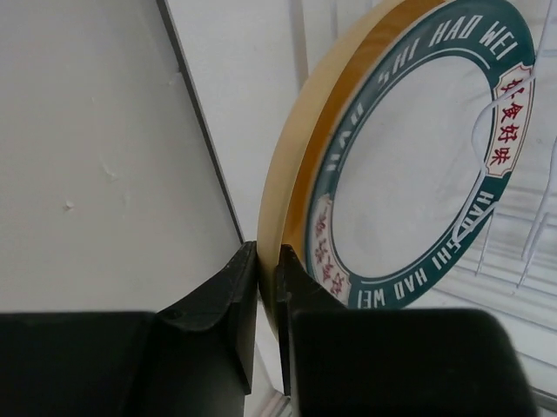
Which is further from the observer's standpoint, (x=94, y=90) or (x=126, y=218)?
(x=126, y=218)

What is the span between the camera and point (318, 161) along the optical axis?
5.06 inches

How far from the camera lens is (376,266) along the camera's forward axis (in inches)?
8.20

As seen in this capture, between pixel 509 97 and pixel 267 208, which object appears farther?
pixel 509 97

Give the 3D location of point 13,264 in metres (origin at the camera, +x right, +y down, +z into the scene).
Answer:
(-0.268, 0.051, 0.338)

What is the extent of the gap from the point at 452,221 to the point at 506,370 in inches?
8.95

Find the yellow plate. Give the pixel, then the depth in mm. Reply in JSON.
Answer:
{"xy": [300, 148], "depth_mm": 119}

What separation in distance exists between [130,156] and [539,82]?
1.352 feet

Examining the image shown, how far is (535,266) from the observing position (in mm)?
268

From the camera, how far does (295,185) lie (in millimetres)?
122

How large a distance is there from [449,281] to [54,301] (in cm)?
41.6

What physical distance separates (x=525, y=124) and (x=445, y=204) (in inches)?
2.74

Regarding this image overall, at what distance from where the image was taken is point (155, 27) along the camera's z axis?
17.04 inches

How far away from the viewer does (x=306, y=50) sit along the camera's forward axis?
11.47 inches

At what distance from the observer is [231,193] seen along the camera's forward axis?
46.7 cm

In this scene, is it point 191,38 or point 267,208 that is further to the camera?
point 191,38

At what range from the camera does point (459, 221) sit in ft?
0.78

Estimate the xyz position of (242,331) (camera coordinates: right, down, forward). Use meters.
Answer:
(-0.009, 0.027, 0.077)
